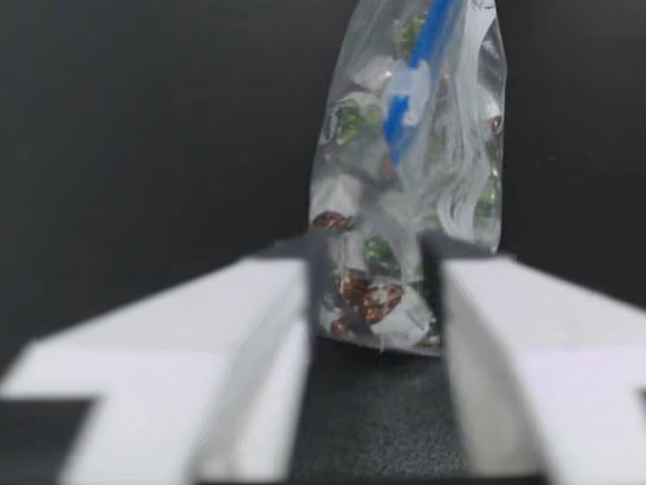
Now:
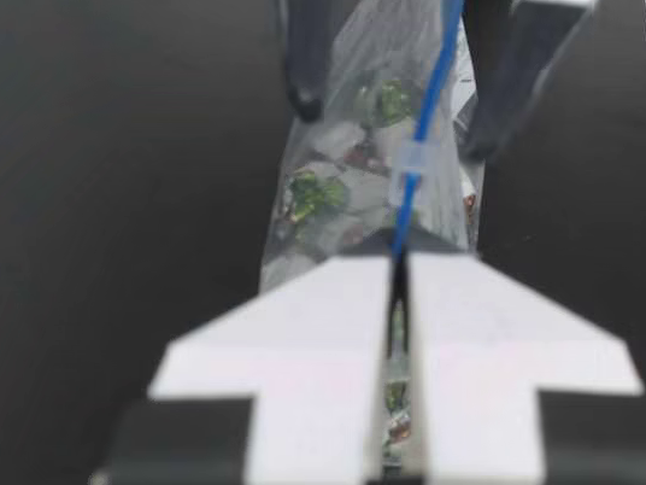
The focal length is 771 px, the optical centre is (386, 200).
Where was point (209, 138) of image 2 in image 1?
[252, 76]
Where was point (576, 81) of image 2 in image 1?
[598, 15]
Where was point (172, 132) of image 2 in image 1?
[218, 72]
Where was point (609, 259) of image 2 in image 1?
[628, 182]
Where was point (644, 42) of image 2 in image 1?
out of view
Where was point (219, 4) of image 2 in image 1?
out of view
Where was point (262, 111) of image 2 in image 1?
[300, 51]
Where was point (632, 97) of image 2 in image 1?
out of view
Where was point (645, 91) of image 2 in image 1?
out of view
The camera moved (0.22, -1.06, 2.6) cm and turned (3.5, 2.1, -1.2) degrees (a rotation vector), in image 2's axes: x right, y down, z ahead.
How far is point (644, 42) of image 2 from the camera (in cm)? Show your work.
In image 1: out of view, so can't triangulate
Depth by eye ≈ 43.3 cm
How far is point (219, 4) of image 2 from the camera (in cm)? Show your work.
In image 1: out of view, so can't triangulate
Depth by eye ≈ 40.8 cm
